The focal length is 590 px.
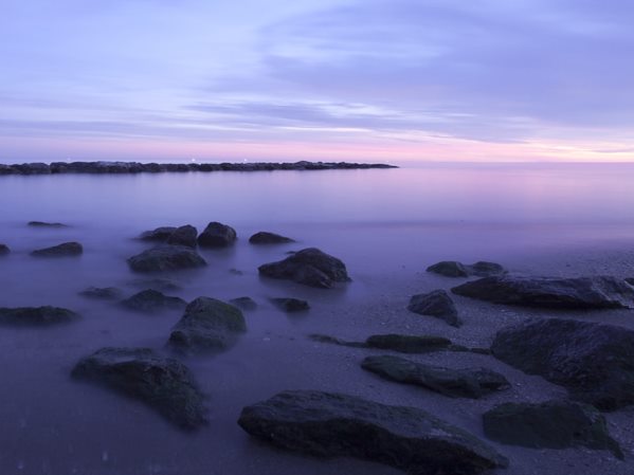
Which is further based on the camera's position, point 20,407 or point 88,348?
point 88,348

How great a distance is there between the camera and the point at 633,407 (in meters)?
4.10

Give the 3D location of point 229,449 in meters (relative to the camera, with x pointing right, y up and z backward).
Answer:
(-0.52, -1.25, -3.50)

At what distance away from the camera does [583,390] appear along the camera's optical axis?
14.0 feet

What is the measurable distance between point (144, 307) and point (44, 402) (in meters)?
2.16

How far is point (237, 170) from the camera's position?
4261cm

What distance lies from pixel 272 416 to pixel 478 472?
1.21m

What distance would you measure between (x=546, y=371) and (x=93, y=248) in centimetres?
823

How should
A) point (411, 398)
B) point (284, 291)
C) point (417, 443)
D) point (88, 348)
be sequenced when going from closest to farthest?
1. point (417, 443)
2. point (411, 398)
3. point (88, 348)
4. point (284, 291)

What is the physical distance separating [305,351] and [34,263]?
17.7 ft

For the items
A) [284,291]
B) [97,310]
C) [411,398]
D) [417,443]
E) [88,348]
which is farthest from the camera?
[284,291]

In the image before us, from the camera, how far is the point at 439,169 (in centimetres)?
5607

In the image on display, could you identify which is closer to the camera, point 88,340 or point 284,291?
point 88,340

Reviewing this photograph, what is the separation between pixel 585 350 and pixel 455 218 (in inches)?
520

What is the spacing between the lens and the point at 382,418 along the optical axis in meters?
3.48

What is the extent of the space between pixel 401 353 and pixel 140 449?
2439 millimetres

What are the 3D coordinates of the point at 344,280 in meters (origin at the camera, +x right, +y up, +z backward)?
(0.37, -0.58, -7.99)

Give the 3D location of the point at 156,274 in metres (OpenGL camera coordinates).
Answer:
(-2.16, -0.50, -7.98)

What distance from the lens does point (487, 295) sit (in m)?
6.89

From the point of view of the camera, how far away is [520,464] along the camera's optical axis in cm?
340

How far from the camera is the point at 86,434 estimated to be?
11.8 ft

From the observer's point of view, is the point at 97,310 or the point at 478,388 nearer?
the point at 478,388

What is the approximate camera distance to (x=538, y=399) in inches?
168
